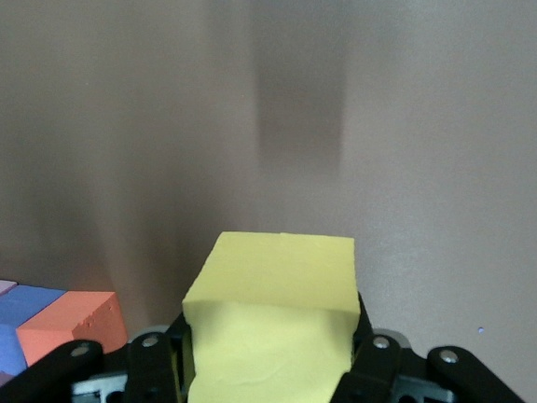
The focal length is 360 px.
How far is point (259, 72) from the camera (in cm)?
28.4
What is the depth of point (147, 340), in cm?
11.3
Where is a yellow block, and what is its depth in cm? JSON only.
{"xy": [272, 310], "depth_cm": 12.2}
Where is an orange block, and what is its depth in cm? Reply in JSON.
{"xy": [81, 314], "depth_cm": 33.8}
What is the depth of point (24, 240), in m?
0.37
